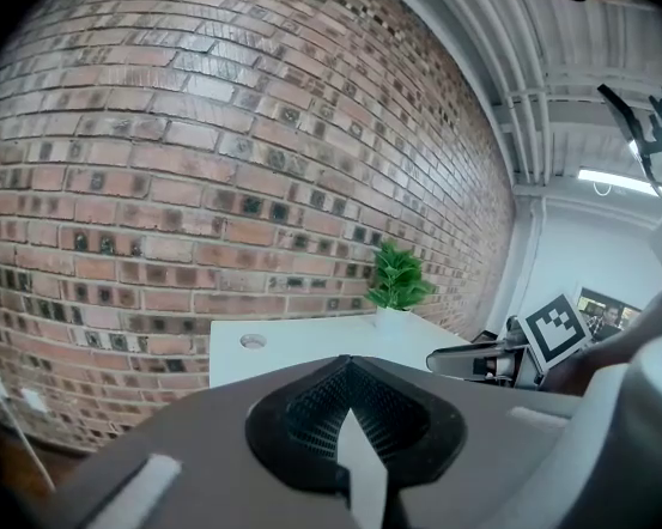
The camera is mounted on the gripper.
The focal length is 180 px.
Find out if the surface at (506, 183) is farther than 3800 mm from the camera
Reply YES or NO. NO
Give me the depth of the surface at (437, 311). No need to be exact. Depth: 1038 mm.
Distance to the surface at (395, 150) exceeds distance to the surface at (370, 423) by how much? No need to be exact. Looks like 481 mm.
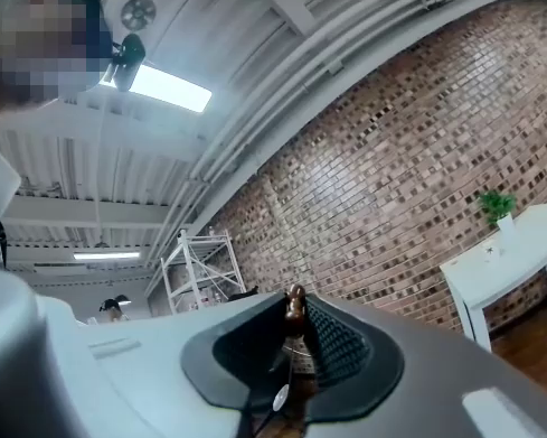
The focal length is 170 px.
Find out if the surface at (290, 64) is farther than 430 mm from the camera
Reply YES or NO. YES
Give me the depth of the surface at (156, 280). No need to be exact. Depth: 3935 mm.
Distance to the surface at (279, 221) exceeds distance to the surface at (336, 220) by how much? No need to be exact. Looks like 396 mm.
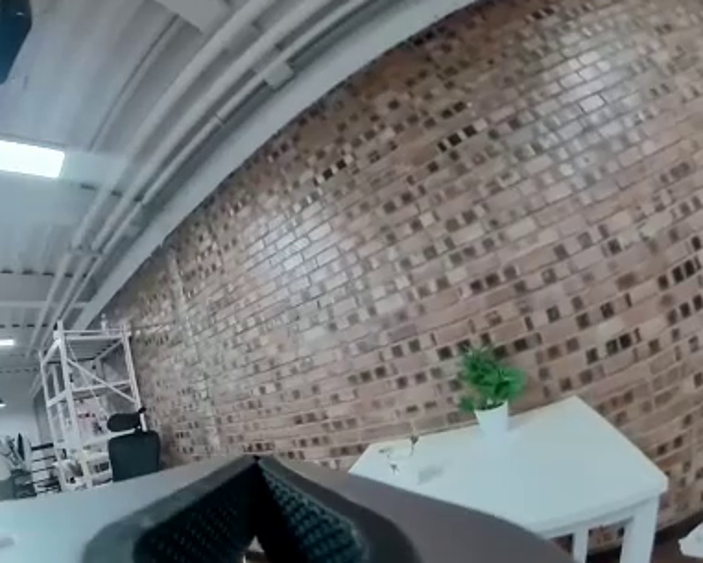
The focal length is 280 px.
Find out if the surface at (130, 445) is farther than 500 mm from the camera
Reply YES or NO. YES
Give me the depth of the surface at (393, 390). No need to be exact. Depth: 1095 mm.
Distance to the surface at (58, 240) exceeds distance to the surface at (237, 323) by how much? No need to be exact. Looks like 330 mm.
